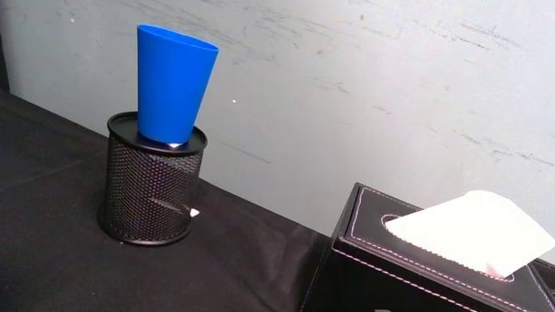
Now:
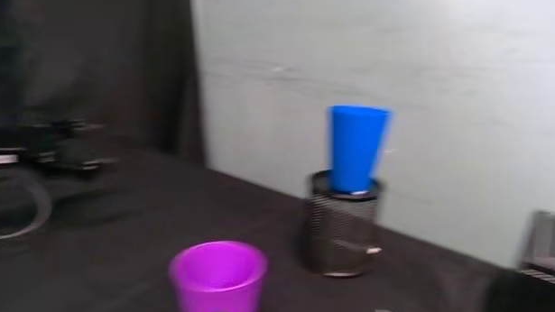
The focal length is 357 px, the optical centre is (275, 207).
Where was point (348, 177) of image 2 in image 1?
[162, 124]
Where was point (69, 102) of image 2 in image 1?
out of view
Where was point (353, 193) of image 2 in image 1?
[167, 145]
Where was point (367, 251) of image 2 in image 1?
[187, 214]
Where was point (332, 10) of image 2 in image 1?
out of view
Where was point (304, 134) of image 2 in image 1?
hidden
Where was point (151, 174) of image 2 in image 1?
out of view
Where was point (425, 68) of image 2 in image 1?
[277, 17]
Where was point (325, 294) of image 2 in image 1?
[123, 269]
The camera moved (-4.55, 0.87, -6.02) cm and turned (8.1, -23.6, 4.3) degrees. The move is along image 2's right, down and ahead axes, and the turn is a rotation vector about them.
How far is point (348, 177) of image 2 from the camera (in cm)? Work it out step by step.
In image 1: (162, 124)
Lens distortion: small
With the camera's turn undone = (162, 124) rotated by (-8.1, 23.6, -4.3) degrees = (310, 182)
Parallax in x = 310 - 348 = -38 px
Pixels from centre = 310 - 275 = 35 px
Depth = (focal length × move right - pixels from centre × move ahead) / parallax = (357 × (-4.55) - 35 × (-6.02)) / (-38) = (-1624.35 - (-210.7)) / (-38) = -1413.65 / (-38) = 37.2 cm
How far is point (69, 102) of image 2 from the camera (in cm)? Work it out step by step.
In image 1: out of view, so can't triangulate
Depth by eye ≈ 79.9 cm
